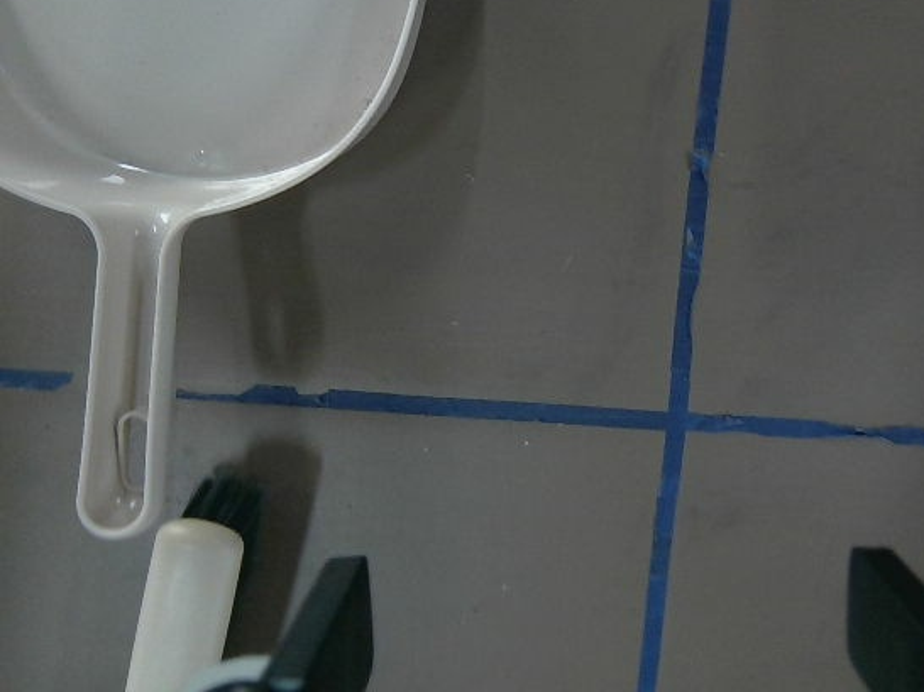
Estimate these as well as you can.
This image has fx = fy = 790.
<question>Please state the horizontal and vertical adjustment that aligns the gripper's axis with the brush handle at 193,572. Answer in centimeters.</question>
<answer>Left: 17.6 centimetres, down: 9.9 centimetres</answer>
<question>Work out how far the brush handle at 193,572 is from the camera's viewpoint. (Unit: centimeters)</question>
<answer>36.7 centimetres</answer>
